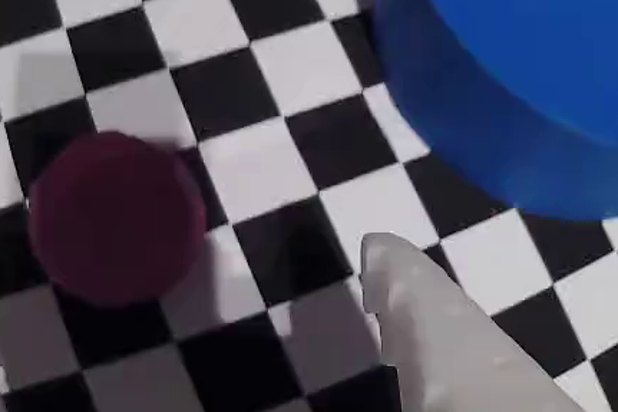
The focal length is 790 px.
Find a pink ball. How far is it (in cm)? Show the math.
Position in the image: (118, 214)
Endpoints: (37, 181), (194, 259)
Apparent size = √((194 - 37)² + (259 - 181)²) = 175 px
Physical size ≈ 3.2 cm
Depth = focal length · physical size / apparent size = 790 · 3.2 / 175 = 14.4 cm
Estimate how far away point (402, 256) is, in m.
0.109
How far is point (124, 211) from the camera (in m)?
0.134
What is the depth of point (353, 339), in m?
0.156
